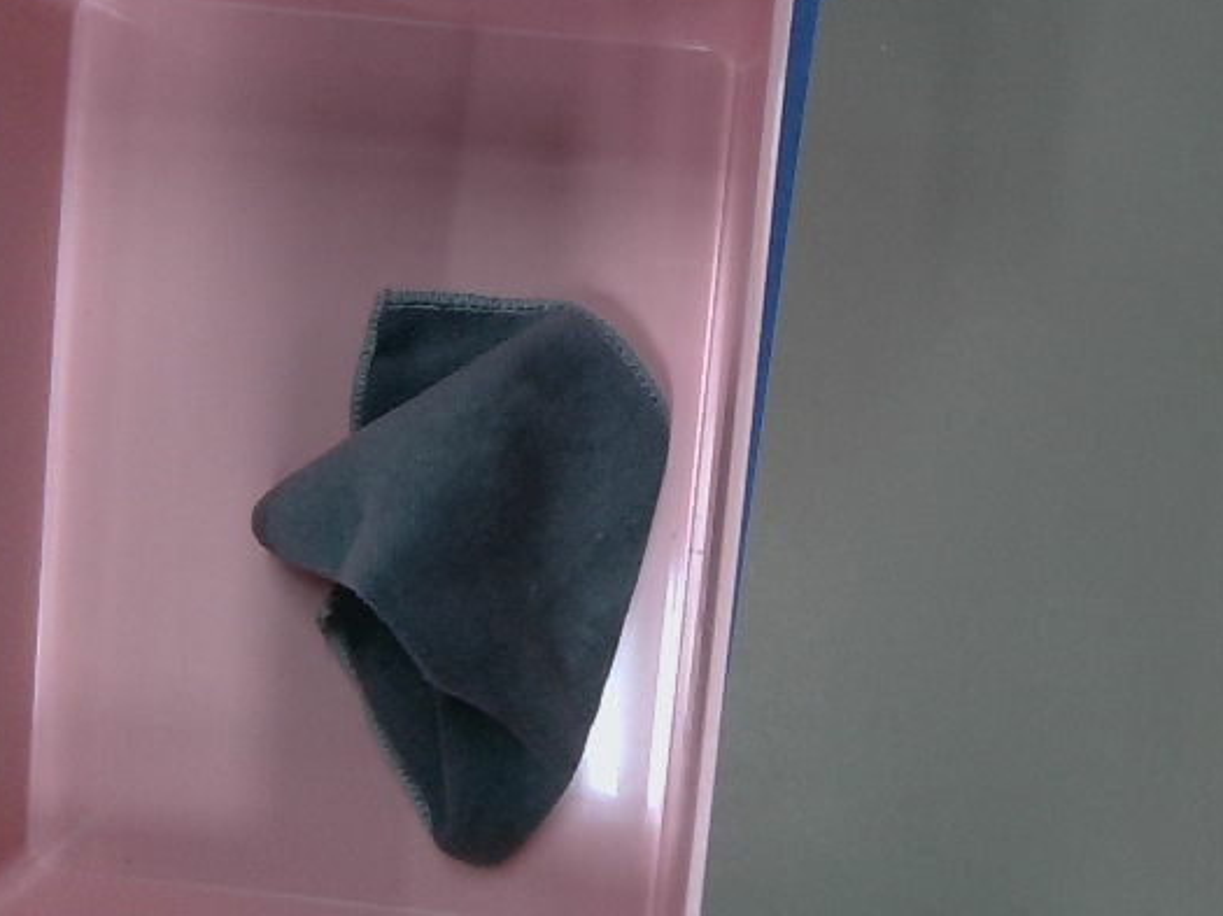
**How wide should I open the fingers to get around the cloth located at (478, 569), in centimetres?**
approximately 12.4 cm

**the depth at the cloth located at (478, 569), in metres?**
approximately 0.322 m

